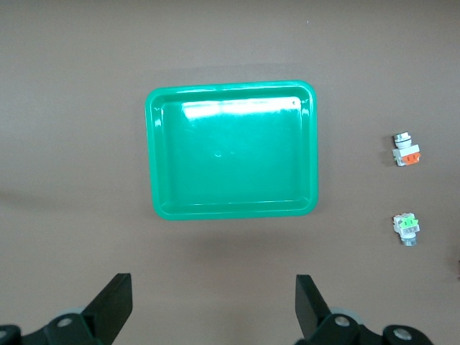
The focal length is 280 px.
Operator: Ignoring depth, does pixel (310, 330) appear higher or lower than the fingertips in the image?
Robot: lower
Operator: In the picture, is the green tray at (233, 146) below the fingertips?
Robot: no
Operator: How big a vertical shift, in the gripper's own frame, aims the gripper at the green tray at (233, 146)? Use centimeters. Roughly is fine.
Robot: 8 cm up
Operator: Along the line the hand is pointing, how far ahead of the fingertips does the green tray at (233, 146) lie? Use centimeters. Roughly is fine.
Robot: 41 cm
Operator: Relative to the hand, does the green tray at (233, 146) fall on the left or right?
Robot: right
